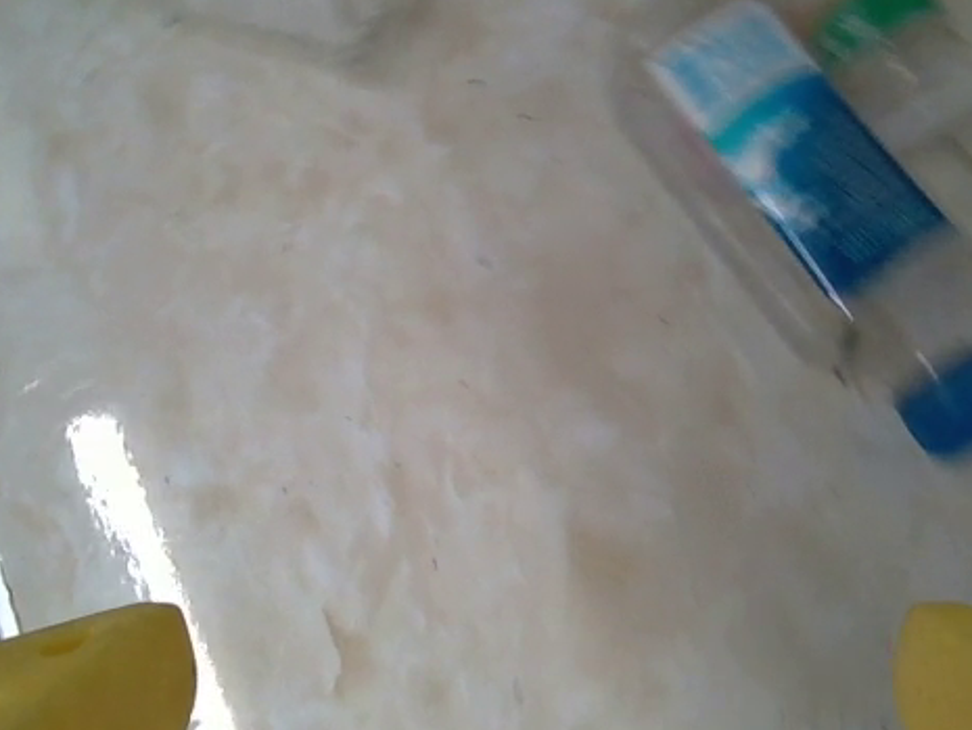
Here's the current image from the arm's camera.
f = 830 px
The lateral shift required before the jaws line up with the blue cap is 11.8 centimeters to the right.
From the viewpoint of this photo, the bottle at <849, 260> is 22.2 centimeters away.
The image puts the blue cap at a depth of 22.6 centimeters.
The sideways correction needed to align the end effector with the bottle at <849, 260> is 8.3 centimeters to the right.
